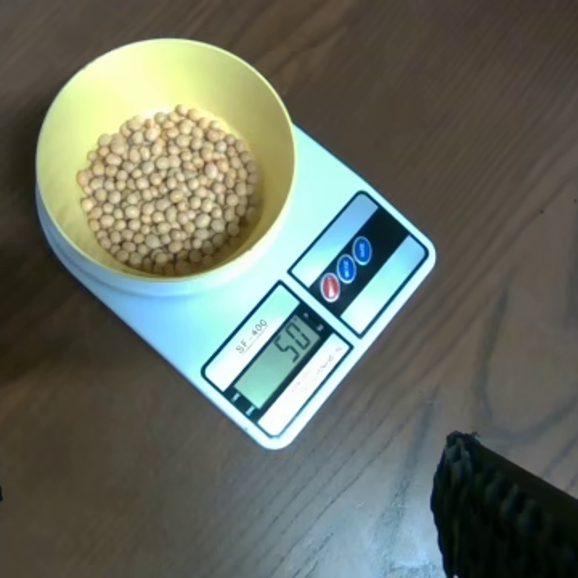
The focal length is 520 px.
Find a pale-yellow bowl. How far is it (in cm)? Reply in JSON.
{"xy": [154, 74], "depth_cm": 26.8}
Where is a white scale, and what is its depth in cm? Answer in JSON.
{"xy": [265, 337], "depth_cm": 28.5}
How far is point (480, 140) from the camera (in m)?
0.338
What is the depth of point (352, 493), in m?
0.286
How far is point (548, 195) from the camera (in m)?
0.331
